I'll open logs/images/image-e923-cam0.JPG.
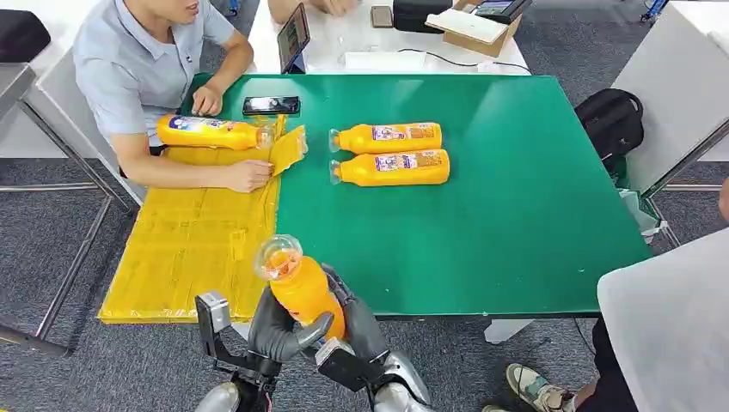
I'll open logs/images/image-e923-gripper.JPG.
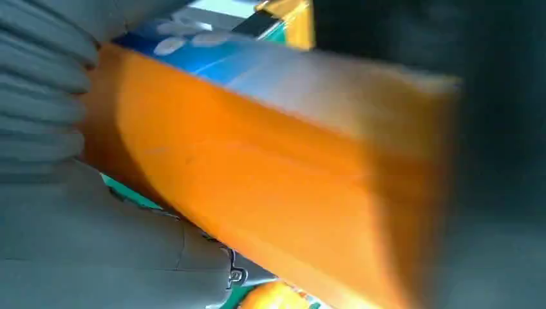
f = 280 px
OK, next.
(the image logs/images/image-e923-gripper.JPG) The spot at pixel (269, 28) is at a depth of 234 millimetres.
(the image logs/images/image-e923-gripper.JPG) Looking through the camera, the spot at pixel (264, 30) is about 233 millimetres away.
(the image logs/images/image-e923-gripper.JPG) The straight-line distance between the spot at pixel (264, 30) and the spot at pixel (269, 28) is 5 millimetres.
